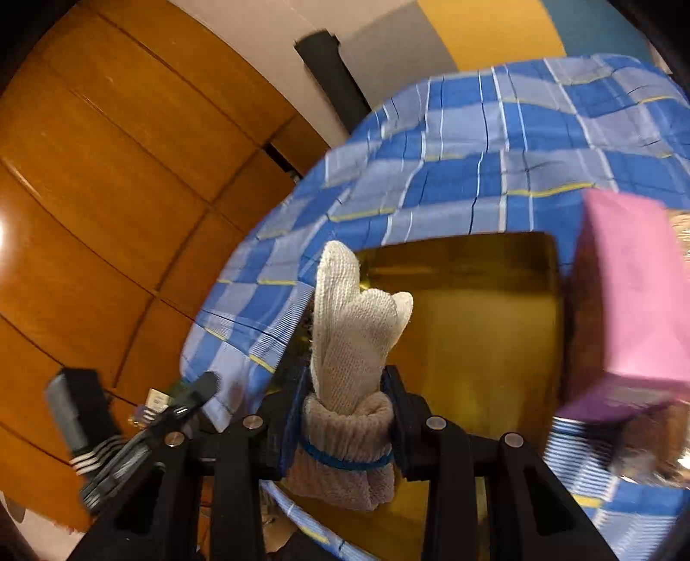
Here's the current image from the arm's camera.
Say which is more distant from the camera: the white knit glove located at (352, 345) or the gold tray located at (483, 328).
the gold tray
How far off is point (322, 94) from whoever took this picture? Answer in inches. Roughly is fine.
approximately 41 inches
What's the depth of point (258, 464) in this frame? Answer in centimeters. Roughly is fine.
approximately 6 centimeters
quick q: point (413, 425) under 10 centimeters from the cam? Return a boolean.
true
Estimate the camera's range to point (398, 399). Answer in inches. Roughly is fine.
approximately 3 inches
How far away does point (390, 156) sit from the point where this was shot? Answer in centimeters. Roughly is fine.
approximately 49 centimeters
